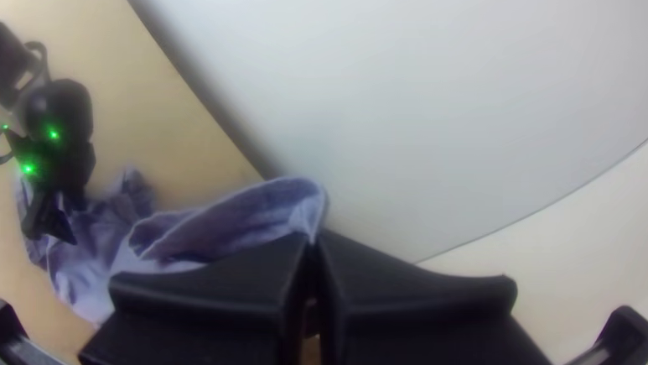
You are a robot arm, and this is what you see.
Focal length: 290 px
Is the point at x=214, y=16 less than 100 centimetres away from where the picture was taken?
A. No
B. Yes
B
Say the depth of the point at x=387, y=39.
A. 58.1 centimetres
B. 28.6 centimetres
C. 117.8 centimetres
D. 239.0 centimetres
A
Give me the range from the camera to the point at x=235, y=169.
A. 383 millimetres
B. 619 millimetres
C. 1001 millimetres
B
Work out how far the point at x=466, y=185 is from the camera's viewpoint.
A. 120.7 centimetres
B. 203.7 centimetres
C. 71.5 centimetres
C
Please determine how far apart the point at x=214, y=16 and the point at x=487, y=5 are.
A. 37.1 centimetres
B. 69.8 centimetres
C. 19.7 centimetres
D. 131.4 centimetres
B
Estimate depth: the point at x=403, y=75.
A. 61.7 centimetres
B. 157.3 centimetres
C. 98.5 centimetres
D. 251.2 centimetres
A
